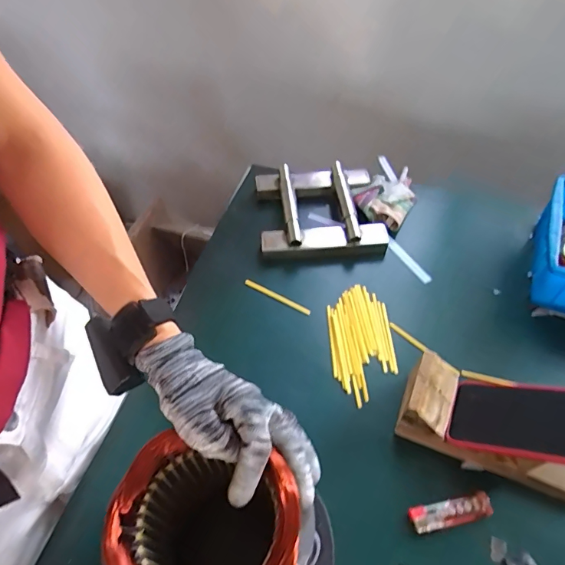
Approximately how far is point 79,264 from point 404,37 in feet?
3.598

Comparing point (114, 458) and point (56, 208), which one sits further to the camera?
point (114, 458)

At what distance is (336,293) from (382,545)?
0.350 metres

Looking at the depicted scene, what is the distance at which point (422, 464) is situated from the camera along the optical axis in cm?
47.9

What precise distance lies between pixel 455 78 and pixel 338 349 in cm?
93.2

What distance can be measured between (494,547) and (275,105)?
107.1 centimetres

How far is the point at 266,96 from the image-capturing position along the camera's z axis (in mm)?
1169

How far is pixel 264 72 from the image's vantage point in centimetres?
113.8

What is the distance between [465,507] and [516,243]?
45.2 centimetres

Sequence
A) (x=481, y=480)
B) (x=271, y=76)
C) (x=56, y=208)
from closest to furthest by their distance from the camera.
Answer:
(x=56, y=208), (x=481, y=480), (x=271, y=76)

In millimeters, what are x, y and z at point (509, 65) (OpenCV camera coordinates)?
(547, -522, 1063)

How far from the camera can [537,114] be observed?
1.178 meters

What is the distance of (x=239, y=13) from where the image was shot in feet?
3.617

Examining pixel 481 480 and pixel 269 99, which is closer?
pixel 481 480

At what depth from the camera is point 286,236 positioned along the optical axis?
0.652 meters

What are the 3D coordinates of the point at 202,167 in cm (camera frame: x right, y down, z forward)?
(-25.0, -35.1, 132.9)

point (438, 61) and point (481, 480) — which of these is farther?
point (438, 61)

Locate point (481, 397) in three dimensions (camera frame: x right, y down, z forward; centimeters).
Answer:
(22.8, 13.3, 48.9)

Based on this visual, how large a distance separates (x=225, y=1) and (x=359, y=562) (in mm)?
1258

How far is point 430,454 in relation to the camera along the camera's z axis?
1.592 ft

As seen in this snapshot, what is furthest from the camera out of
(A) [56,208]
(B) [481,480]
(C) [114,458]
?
(C) [114,458]

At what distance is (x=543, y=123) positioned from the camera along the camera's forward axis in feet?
3.956

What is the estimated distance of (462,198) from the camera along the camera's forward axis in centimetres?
77.5
